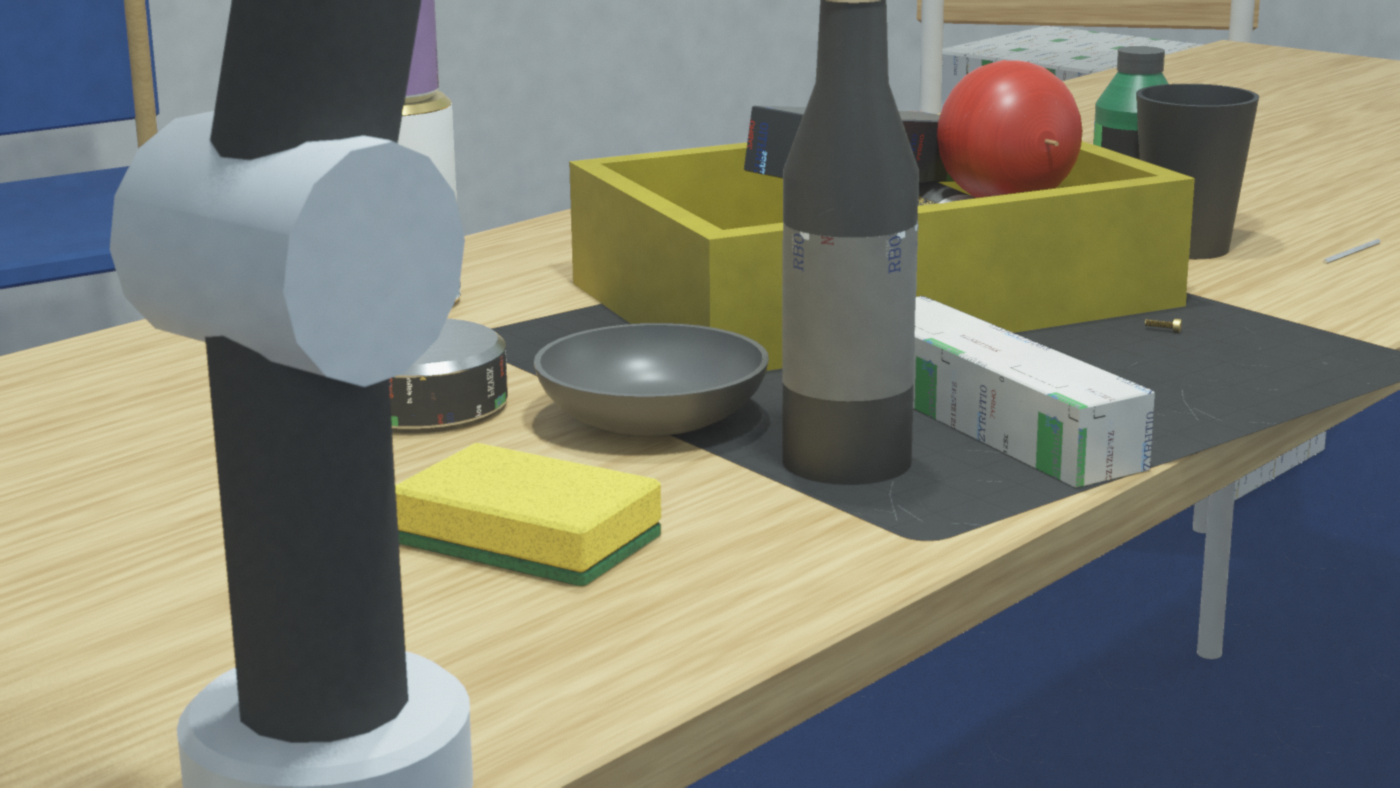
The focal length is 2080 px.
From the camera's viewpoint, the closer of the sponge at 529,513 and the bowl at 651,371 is the sponge.
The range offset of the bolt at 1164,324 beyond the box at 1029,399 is 7.8 in.
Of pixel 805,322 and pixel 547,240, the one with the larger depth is pixel 547,240.
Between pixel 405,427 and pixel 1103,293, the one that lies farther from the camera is pixel 1103,293.
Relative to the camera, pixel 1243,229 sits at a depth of 53.5 in.
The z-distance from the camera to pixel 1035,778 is 85.1 in.
